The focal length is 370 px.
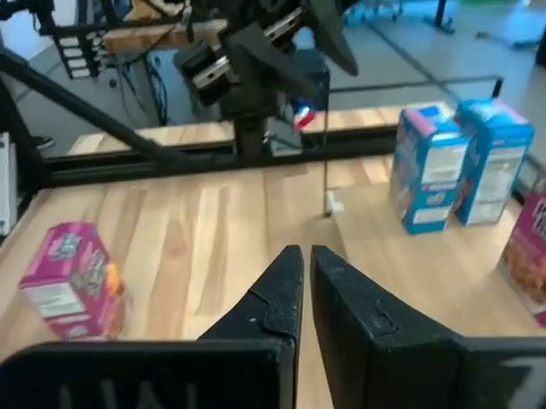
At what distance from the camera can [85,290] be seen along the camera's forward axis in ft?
1.07

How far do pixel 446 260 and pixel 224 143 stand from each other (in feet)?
1.39

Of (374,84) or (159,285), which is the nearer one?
(159,285)

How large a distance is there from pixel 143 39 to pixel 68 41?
0.39 m

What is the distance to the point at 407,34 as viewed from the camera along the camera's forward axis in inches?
158.61

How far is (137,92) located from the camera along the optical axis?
1.67 metres

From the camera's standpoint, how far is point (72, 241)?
33.1cm

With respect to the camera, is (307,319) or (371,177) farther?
(371,177)

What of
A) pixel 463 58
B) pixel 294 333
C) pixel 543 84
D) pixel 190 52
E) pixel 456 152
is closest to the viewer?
pixel 294 333

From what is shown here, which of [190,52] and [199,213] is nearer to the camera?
[190,52]

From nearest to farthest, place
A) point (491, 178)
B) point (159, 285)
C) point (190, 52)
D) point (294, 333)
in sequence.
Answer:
point (294, 333) → point (190, 52) → point (491, 178) → point (159, 285)

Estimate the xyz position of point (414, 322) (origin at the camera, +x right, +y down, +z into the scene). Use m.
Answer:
(0.024, 0.020, 0.063)

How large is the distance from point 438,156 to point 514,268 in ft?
0.41

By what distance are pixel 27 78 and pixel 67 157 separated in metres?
0.17

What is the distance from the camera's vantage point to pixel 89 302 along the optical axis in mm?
330

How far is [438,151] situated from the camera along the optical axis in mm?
342

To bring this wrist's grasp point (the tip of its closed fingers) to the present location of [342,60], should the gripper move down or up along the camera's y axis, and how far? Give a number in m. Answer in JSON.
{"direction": "up", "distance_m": 0.128}

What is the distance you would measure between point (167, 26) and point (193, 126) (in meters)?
0.95

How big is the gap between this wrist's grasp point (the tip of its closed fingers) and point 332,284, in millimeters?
31

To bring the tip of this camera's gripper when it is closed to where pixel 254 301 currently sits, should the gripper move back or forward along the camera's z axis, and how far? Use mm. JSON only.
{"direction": "back", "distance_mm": 38}

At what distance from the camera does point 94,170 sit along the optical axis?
0.64 meters

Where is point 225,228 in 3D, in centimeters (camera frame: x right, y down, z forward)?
(-6.5, 3.4, 51.6)

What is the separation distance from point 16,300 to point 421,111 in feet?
1.67

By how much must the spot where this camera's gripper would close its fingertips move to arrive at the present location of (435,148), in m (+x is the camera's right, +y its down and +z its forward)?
(0.138, -0.070, 0.231)

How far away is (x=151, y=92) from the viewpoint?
1.66m

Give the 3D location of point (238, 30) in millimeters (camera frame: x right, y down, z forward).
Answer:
(-28, -143, 302)

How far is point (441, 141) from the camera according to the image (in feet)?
1.10
